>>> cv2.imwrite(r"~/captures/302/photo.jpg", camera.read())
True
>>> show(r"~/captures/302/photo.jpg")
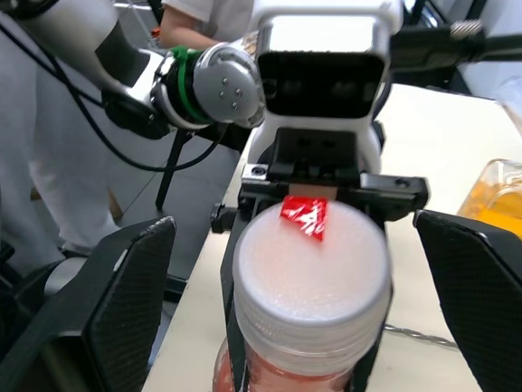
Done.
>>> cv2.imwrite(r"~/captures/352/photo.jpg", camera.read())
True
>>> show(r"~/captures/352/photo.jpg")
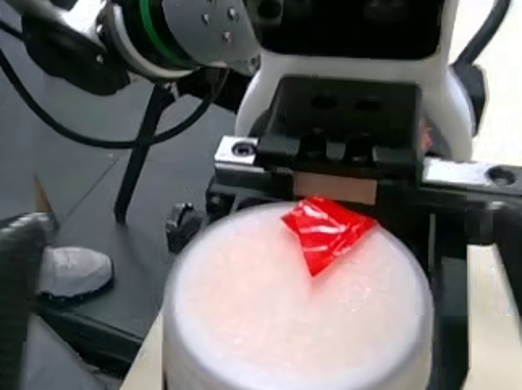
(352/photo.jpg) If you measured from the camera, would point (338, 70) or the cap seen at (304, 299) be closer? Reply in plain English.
Closer: the cap seen at (304, 299)
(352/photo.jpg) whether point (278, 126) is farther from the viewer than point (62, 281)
No
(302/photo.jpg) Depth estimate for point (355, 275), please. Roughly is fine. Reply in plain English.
Maybe 8 cm.
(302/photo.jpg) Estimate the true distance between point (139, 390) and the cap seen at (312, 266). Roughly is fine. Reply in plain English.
It's about 5 cm.
